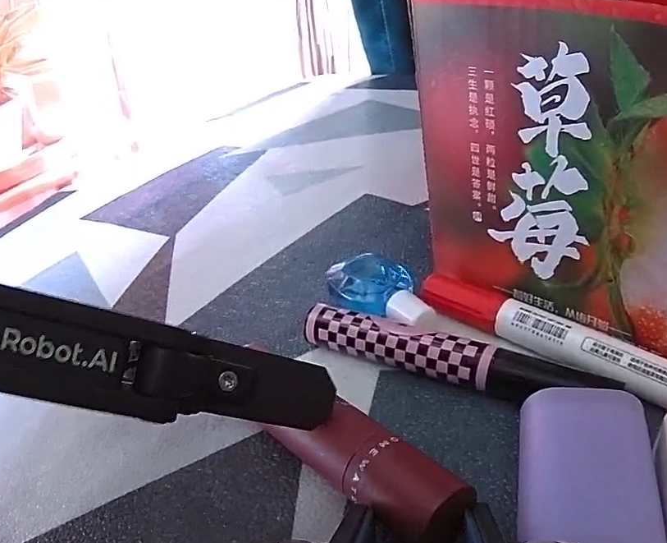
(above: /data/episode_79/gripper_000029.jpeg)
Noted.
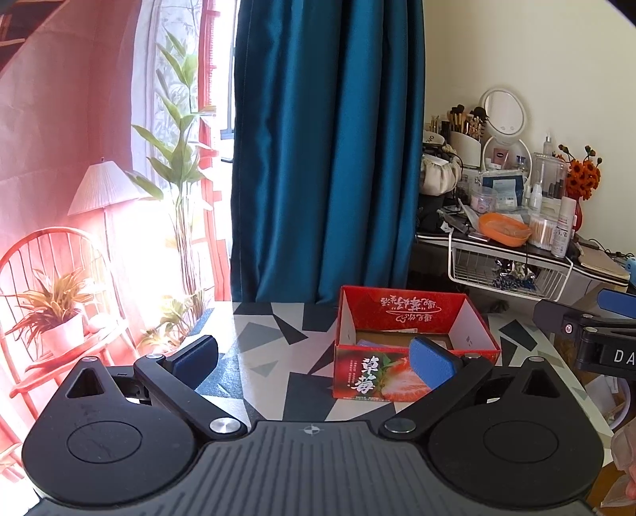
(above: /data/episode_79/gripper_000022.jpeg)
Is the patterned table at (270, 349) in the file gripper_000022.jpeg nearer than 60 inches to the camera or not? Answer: yes
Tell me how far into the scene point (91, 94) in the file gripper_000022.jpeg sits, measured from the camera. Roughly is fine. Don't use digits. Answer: twenty inches
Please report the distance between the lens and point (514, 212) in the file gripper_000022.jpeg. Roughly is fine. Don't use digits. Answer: twenty-nine inches
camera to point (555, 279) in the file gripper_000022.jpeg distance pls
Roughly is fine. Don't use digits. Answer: twenty-four inches
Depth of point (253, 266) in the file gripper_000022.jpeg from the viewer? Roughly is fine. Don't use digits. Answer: thirty-one inches
